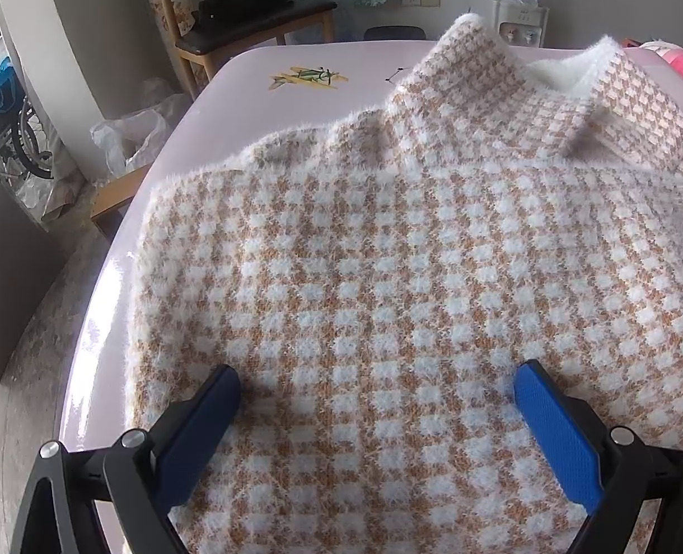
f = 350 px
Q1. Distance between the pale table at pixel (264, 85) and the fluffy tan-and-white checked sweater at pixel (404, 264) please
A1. Approximately 9.0 inches.

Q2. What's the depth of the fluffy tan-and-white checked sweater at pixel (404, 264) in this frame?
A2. Maybe 4.8 inches.

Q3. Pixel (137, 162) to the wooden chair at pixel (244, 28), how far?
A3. Best guess: 19.6 inches.

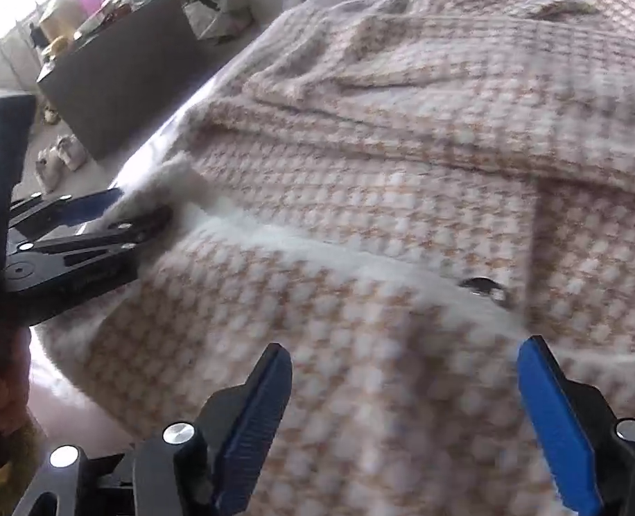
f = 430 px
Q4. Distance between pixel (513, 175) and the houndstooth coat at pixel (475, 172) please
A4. Approximately 0.8 inches.

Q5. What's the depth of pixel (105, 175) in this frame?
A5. Maybe 52.5 inches.

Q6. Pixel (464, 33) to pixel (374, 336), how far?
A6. Best guess: 9.1 inches.

